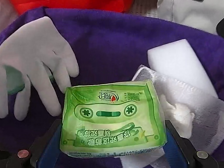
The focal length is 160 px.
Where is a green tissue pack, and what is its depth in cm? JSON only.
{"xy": [112, 119], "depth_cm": 10.7}
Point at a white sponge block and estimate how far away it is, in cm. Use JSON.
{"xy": [171, 57], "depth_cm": 15.9}
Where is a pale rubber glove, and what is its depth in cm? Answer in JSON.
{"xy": [31, 62], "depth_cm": 17.4}
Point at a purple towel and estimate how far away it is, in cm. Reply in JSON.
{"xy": [109, 39], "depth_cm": 22.0}
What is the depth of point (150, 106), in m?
0.111
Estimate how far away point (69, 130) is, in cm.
10.3
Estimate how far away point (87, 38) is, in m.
0.228
